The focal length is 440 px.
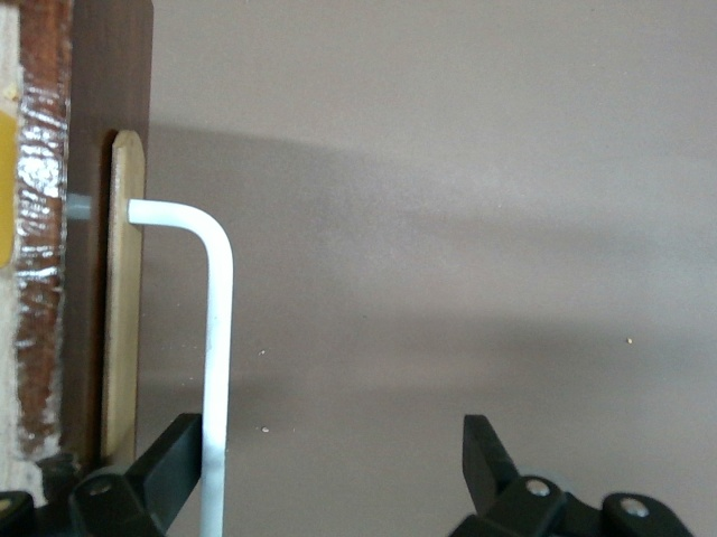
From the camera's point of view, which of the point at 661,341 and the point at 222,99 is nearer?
the point at 222,99

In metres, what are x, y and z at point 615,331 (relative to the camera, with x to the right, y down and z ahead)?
(0.221, 0.051, 0.376)

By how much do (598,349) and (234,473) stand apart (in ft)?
1.018

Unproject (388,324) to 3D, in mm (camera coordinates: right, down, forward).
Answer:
(19, 38, 322)

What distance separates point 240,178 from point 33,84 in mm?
191

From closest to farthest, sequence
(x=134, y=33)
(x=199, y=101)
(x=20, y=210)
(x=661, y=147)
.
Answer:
(x=20, y=210)
(x=134, y=33)
(x=199, y=101)
(x=661, y=147)

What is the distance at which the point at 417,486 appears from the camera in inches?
13.11

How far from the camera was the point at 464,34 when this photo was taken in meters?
0.328

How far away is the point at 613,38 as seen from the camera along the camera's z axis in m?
0.363

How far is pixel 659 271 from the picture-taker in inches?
15.21

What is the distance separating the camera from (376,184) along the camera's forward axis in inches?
12.41

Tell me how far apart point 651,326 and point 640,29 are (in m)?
0.258

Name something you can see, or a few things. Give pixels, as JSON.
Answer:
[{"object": "handle", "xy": [212, 336]}]

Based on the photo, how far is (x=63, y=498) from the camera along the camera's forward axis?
10.7 centimetres

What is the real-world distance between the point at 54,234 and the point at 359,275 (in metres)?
0.223

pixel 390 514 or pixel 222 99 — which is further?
pixel 390 514

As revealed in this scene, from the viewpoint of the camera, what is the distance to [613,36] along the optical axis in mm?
363

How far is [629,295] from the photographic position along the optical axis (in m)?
0.378
